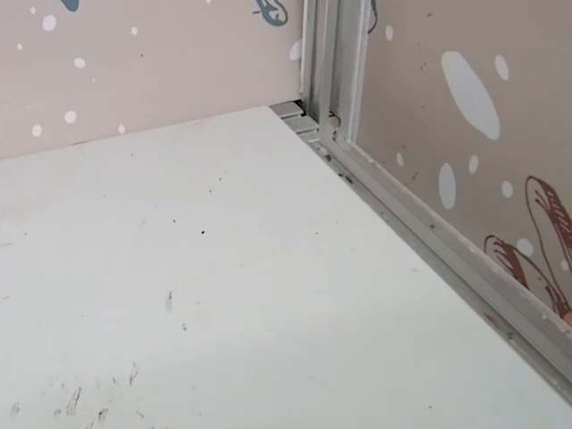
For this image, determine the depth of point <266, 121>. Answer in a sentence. Relative to the camera, point <266, 121> sits at a depth of 49.5 cm.
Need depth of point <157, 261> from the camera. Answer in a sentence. Point <157, 261> is at a depth of 33.1 cm.
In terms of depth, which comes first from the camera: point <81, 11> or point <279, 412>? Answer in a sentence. In this photo, of point <81, 11> and point <279, 412>, the one closer to the camera is point <279, 412>.
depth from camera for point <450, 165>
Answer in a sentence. The depth of point <450, 165> is 44.4 cm.
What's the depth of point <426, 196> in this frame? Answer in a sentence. From the viewpoint of this photo, point <426, 196> is 47.0 cm away.
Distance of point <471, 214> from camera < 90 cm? Yes
